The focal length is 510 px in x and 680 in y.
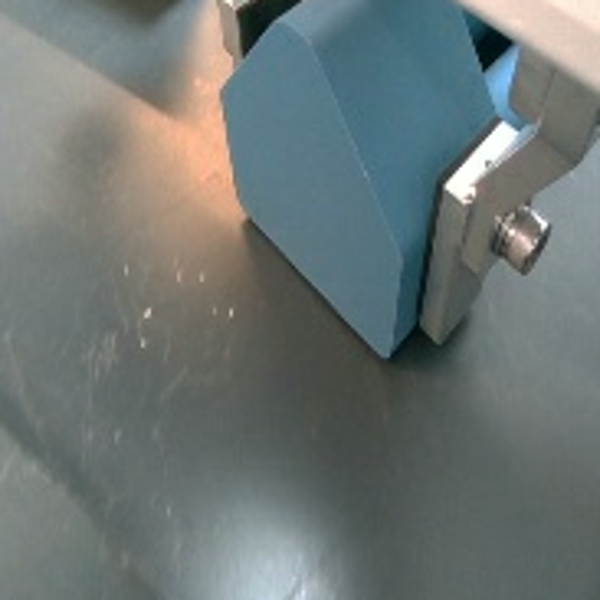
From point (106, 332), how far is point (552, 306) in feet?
0.41

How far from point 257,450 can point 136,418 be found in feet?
0.11

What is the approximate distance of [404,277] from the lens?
12.1cm

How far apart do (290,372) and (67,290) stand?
0.234ft

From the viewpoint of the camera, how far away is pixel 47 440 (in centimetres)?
13.5

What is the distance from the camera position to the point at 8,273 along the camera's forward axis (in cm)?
16.0

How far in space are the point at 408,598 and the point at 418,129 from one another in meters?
0.08

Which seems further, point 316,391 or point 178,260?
point 178,260

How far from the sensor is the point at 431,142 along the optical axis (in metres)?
0.12

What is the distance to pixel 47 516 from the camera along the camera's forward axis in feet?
0.36

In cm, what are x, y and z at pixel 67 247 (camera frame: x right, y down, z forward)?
(-7.2, -1.2, 16.3)

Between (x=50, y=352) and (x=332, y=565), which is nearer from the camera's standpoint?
(x=332, y=565)

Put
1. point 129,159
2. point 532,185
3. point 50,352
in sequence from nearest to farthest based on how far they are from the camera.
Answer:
point 532,185
point 50,352
point 129,159

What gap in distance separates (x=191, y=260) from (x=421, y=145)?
0.07 m

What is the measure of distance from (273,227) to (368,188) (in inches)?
1.67

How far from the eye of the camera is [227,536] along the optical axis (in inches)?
4.73

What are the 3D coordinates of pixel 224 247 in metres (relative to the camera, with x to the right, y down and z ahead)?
(-0.023, -0.012, 0.158)

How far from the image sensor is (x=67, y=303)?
0.505ft

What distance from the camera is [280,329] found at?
143mm

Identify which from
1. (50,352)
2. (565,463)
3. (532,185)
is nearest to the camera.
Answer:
(532,185)

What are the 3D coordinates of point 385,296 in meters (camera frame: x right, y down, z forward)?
(0.022, -0.001, 0.128)

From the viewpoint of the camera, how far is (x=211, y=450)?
0.13m
